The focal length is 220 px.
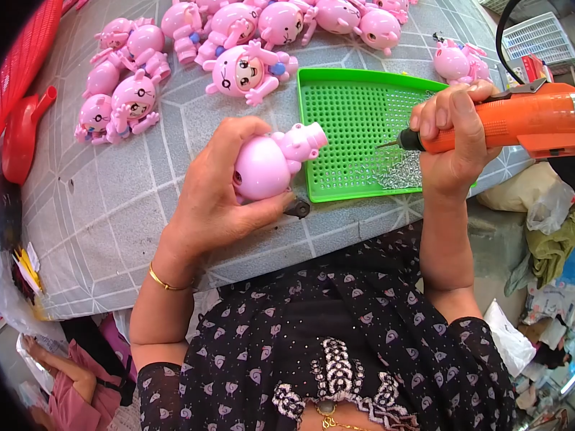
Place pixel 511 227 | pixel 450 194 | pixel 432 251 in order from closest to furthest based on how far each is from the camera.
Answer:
pixel 450 194, pixel 432 251, pixel 511 227

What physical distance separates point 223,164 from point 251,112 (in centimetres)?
11.1

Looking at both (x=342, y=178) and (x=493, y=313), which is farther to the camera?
(x=493, y=313)

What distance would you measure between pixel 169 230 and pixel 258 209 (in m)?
0.09

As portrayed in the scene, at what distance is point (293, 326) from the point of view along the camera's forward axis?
0.609 ft

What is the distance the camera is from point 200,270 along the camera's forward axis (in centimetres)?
25.9

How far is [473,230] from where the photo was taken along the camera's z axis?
1.362ft

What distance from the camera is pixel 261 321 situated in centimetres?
18.9

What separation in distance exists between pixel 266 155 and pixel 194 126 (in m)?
0.12

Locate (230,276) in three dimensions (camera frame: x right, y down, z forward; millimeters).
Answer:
(-72, 76, 263)

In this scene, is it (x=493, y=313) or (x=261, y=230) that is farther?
(x=493, y=313)

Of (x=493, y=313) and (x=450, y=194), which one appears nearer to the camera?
(x=450, y=194)

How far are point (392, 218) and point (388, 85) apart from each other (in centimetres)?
17.5

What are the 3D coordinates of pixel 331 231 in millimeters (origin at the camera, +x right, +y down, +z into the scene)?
(52, 19, 259)

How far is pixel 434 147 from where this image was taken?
0.491 ft

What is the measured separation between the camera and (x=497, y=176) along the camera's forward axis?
0.846 feet

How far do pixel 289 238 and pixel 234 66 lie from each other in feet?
0.65

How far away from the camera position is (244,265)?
0.860ft

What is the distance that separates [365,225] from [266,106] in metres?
0.19

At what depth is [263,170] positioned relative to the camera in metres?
0.18

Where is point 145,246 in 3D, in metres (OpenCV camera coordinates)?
(-0.193, 0.041, 0.252)

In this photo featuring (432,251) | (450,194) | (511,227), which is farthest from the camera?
(511,227)

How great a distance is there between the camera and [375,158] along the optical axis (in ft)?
0.79
